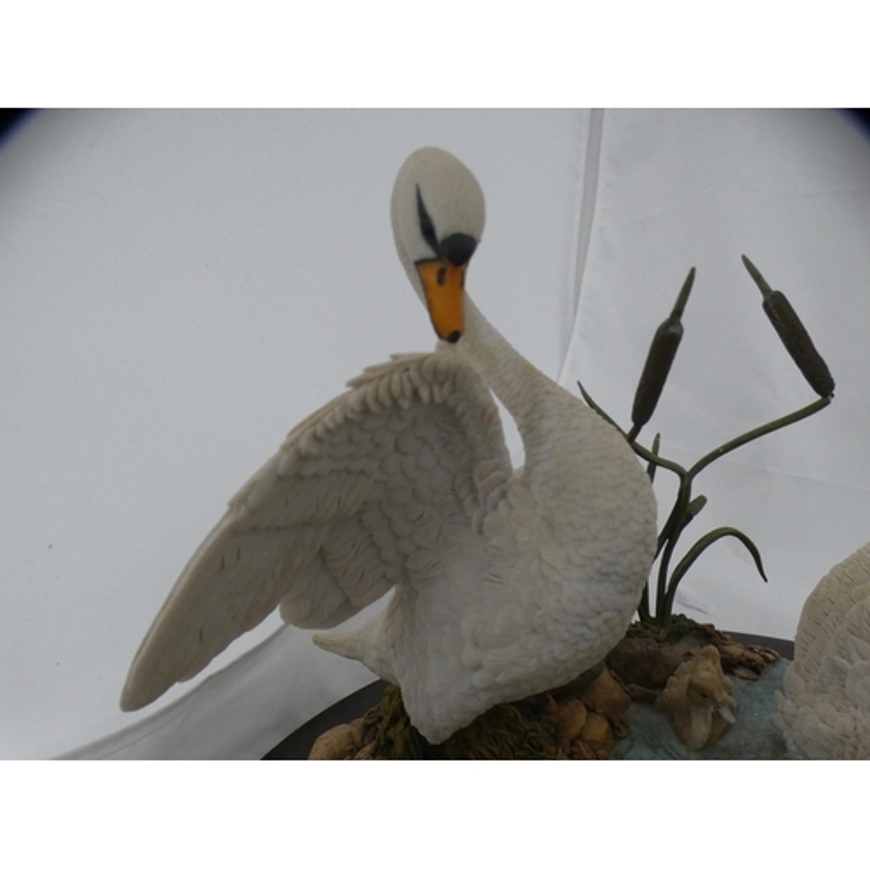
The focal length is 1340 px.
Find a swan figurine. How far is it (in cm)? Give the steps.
Location: (430, 508)
Edge pixels: (138, 707), (524, 362)
Size in pixels = √((524 - 138)² + (707 - 362)²) = 518 px
Real size ≈ 18.5 cm
Depth = focal length · real size / size in pixels = 1340 · 18.5 / 518 = 47.9 cm
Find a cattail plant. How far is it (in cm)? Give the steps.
Location: (682, 474)
Edge pixels: (644, 620), (762, 279)
Size in pixels = √((762 - 644)² + (620 - 279)²) = 361 px
Real size ≈ 14.4 cm
Depth = focal length · real size / size in pixels = 1340 · 14.4 / 361 = 53.5 cm
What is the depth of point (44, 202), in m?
0.67
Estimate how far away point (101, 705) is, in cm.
64.3
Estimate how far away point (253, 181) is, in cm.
70.8
